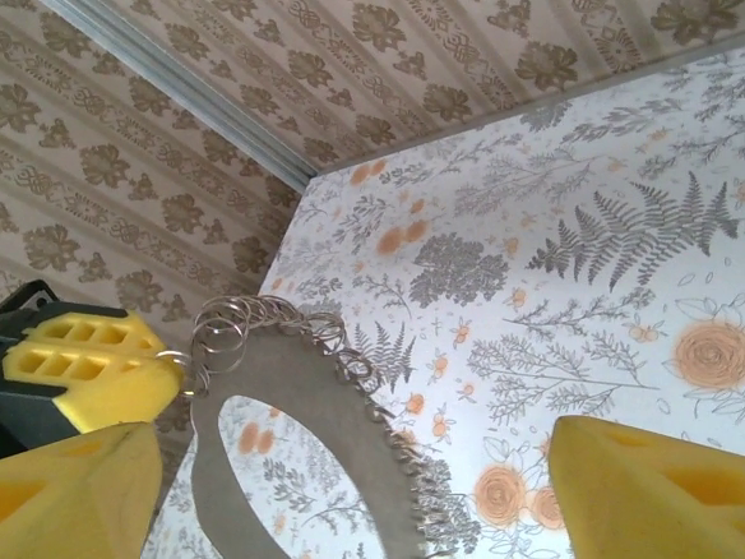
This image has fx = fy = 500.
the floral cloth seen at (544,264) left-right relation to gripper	Right
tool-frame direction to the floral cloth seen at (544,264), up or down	Down
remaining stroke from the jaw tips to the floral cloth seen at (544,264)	32.3 centimetres
